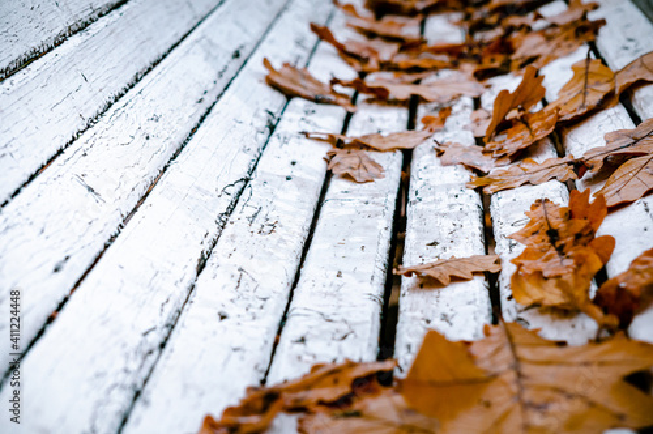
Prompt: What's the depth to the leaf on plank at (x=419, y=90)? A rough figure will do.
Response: about 52 cm

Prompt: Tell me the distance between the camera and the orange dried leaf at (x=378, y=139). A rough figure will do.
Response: about 46 cm

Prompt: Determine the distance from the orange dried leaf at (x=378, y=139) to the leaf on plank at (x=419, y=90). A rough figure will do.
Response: about 9 cm

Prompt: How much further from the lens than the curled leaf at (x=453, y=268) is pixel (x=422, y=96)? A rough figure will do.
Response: about 17 cm

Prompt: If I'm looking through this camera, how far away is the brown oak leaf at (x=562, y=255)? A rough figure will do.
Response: about 32 cm

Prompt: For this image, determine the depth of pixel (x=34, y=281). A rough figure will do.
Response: about 30 cm

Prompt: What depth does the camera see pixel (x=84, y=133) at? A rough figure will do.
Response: about 38 cm

